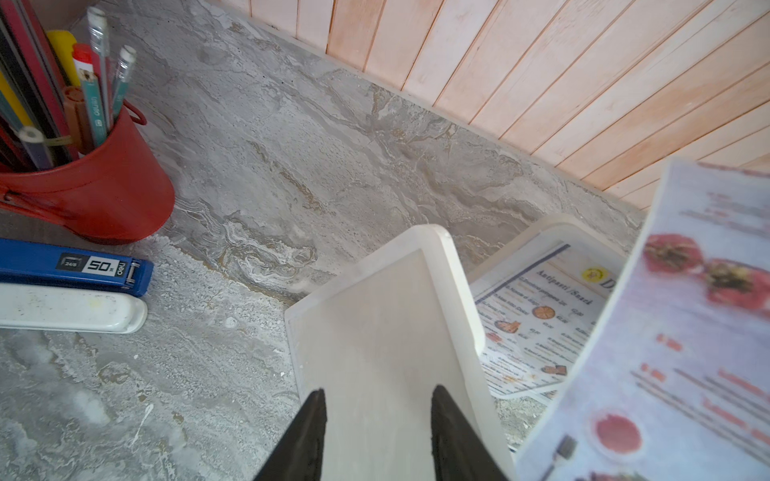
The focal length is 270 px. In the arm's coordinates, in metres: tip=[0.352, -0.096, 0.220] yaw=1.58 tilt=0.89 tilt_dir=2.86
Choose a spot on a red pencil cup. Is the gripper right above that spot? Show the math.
Red pencil cup: at (108, 196)
Where the gripper would land: (318, 374)
Error right in the image ~ -0.167 m
Error up in the image ~ 0.120 m
Image right, in the arm's axes = (cos(yaw), sin(yaw)) = (cos(1.58), sin(1.58)) = (-0.009, 1.000)
Image up, in the arm's axes = (-sin(yaw), cos(yaw)) = (-1.000, -0.009)
Move = error right * image right + error up * image up = -0.167 * (-0.009, 1.000) + 0.120 * (-1.000, -0.009) = (-0.118, -0.168) m
Target = tip + move = (0.352, -0.096) + (-0.118, -0.168) = (0.234, -0.264) m
Distance to move = sqrt((-0.118)**2 + (-0.168)**2) = 0.205 m
Lined up (within 0.02 m)? 0.205 >= 0.02, so no
